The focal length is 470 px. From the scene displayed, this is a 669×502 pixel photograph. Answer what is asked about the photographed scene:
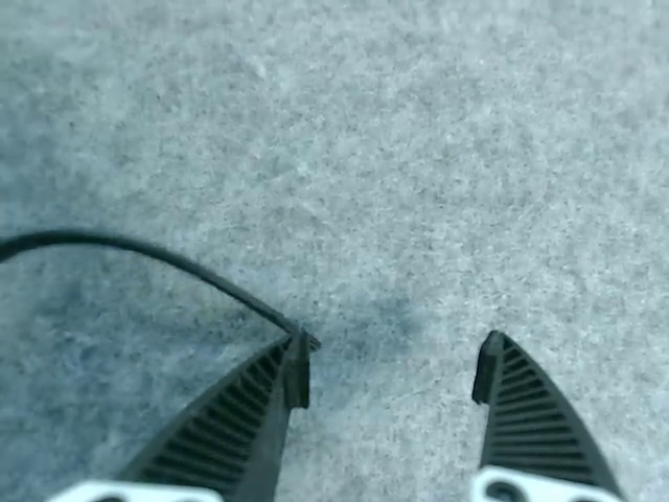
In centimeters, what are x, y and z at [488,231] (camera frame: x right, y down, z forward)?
(4.8, -0.7, 15.8)

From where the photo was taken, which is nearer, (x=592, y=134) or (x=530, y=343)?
(x=530, y=343)

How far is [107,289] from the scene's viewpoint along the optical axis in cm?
13.7

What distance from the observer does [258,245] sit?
5.75 inches

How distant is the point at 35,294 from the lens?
5.26 inches

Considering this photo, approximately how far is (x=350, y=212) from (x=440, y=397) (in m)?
0.064

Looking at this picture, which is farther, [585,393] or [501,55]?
[501,55]

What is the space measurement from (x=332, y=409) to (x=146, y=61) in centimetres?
12.7

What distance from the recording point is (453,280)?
15.2 centimetres

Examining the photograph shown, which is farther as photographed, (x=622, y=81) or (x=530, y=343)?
(x=622, y=81)

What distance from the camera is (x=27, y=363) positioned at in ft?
0.421

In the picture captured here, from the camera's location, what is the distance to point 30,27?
0.155 meters

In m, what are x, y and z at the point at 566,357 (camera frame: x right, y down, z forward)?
(0.070, 0.033, 0.150)

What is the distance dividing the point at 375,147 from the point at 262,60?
0.050m

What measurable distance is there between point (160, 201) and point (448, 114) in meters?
0.102

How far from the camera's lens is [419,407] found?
14.0 cm

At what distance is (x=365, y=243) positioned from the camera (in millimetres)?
151
